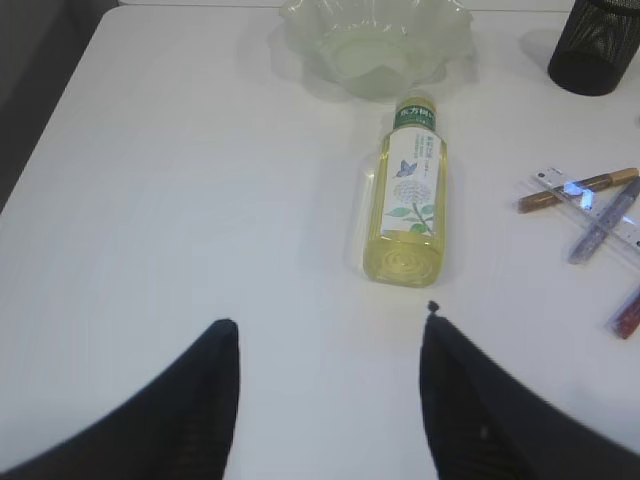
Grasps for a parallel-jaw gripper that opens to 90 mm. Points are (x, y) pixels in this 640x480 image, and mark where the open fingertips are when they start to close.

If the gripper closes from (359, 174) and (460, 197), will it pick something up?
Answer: Yes

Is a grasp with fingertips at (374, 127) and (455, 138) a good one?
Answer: No

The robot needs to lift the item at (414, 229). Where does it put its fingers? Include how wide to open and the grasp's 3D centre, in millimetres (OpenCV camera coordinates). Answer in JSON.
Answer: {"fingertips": [[361, 195], [454, 208]], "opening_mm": 79, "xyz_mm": [74, -18, 418]}

